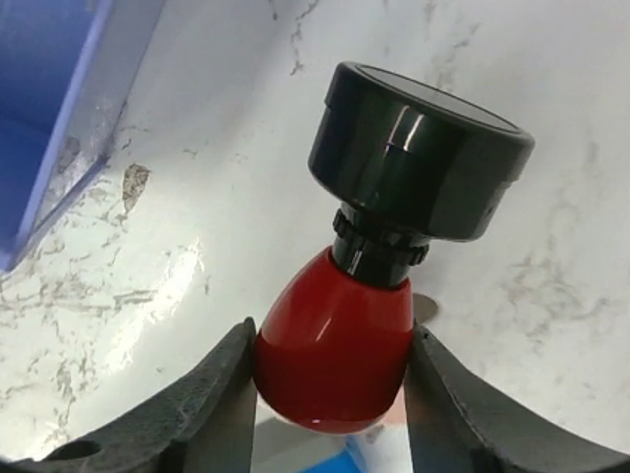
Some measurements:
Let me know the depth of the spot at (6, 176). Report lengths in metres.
Maybe 0.138 metres.

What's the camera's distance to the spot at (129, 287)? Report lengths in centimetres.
Roughly 19.6 centimetres from the viewpoint.

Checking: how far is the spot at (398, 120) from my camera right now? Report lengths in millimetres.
Close to 98 millimetres.

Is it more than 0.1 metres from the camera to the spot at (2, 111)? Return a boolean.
True

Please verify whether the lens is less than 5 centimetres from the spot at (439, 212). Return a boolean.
False

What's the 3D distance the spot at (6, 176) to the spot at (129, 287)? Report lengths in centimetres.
It's about 6.7 centimetres.

